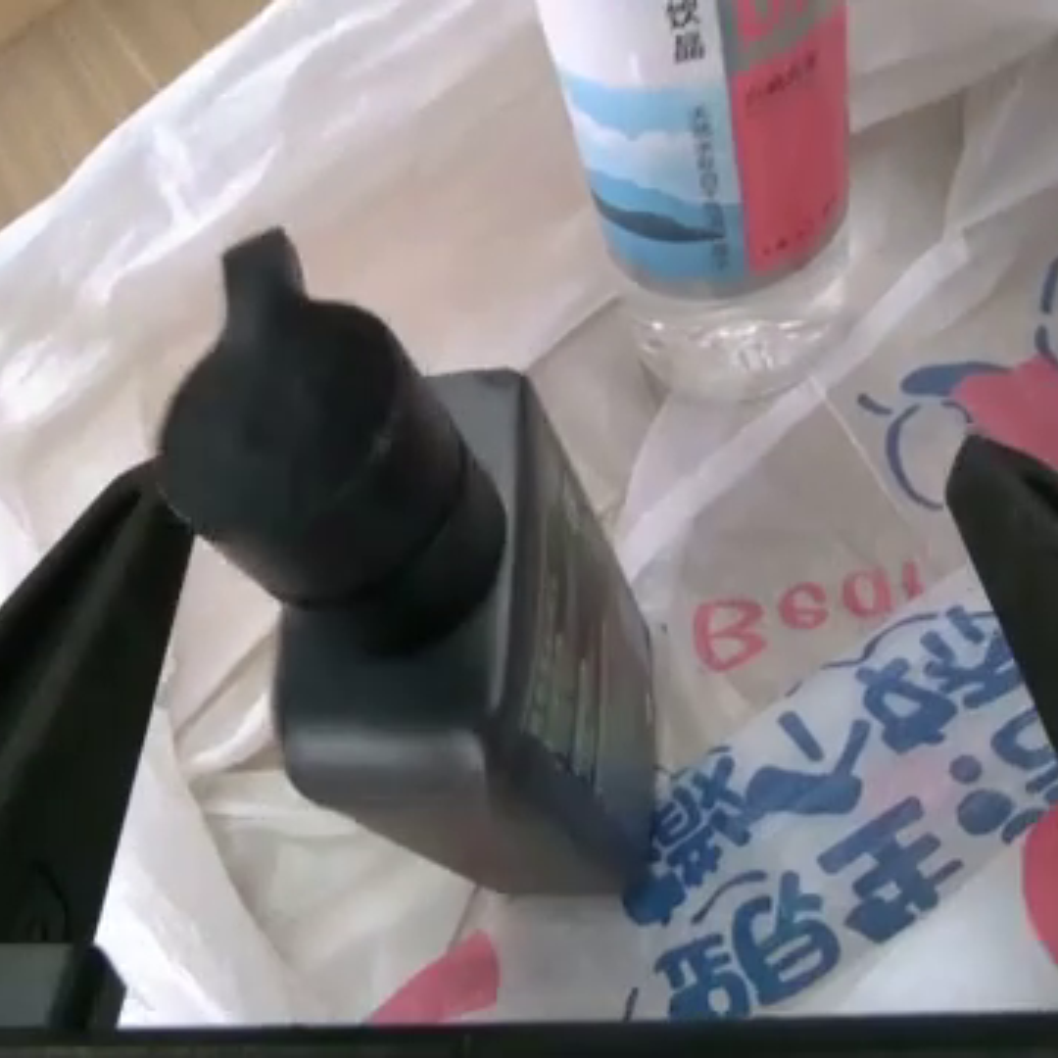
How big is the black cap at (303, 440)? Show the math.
Actual size ≈ 4.3 cm
Opposite edges: (209, 354), (474, 595)
Apparent size = √((474 - 209)² + (595 - 354)²) = 358 px
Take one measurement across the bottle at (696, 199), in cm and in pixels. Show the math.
Actual size ≈ 5.2 cm
Opposite edges: (595, 199), (844, 199)
Apparent size = 844 - 595 = 249 px
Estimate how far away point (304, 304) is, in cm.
10.9
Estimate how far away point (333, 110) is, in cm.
22.3
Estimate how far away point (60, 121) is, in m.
0.437
